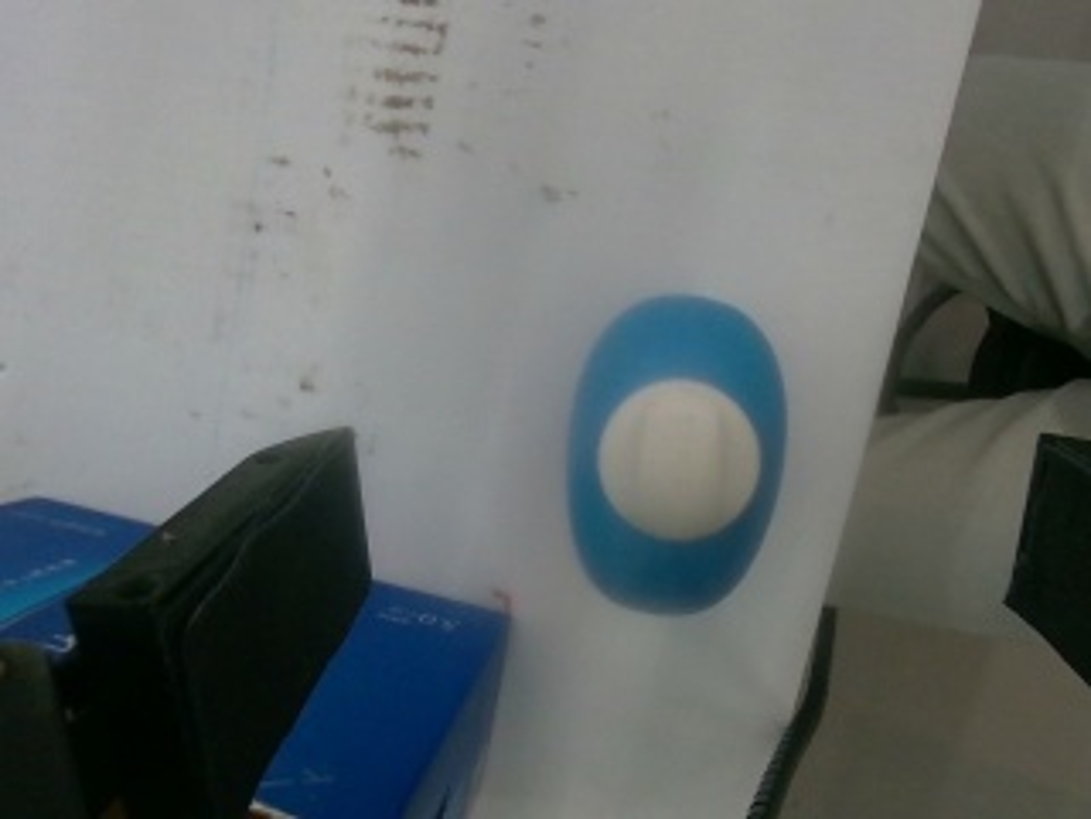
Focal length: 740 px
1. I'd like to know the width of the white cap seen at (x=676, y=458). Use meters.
About 0.033 m.
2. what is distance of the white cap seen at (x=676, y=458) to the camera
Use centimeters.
About 14.6 cm.
